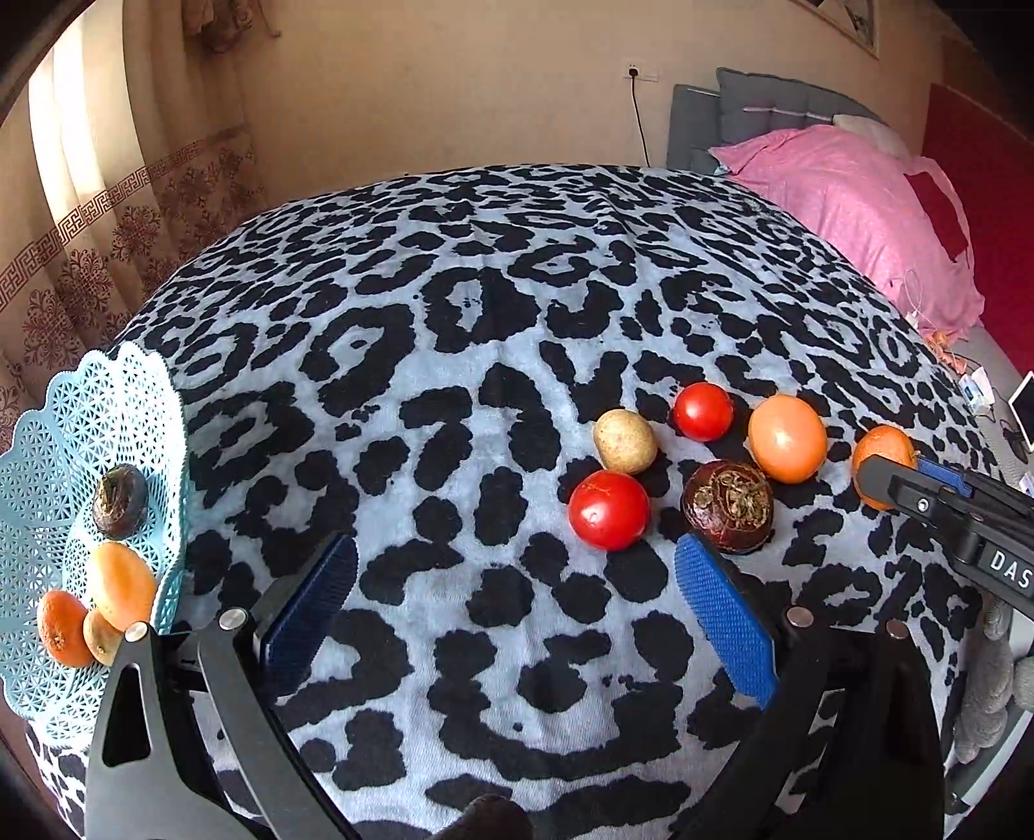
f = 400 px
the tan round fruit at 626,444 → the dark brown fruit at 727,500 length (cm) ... 5
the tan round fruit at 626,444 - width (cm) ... 2
